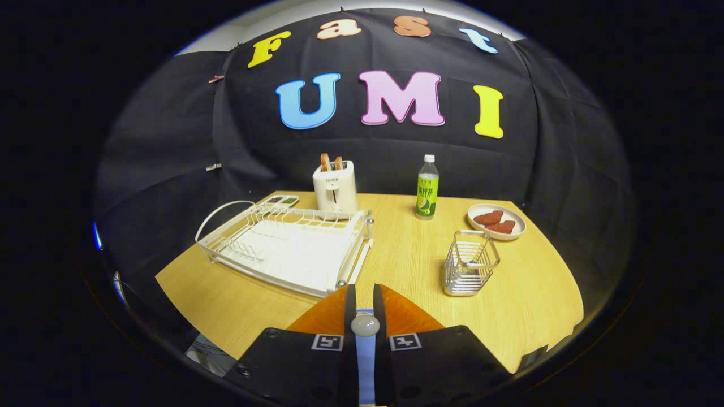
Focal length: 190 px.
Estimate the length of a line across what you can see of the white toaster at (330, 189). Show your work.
Physical span: about 11.8 cm
Edge pixels: (314, 191), (355, 186)
Span in the image = sqrt((355 - 314)^2 + (191 - 186)^2) = 41 px
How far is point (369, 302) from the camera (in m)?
0.280
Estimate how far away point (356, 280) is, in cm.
33.4
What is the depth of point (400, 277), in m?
0.334
